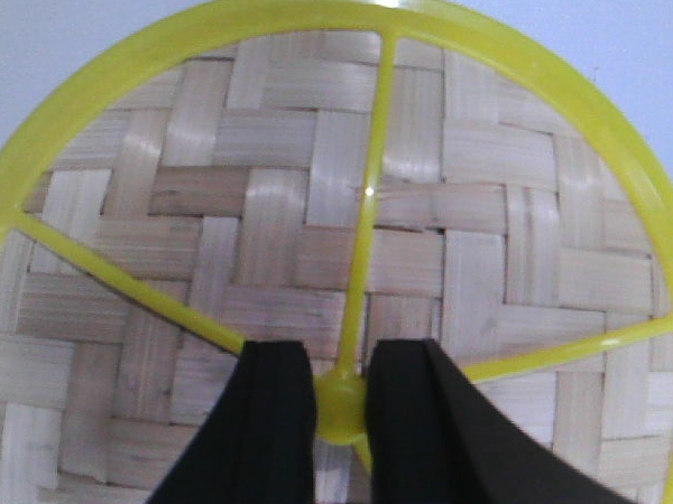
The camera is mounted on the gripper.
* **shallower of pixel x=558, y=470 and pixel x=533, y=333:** pixel x=558, y=470
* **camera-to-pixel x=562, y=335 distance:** 5.3 inches
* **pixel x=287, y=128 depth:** 5.4 inches
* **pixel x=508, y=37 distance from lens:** 5.9 inches
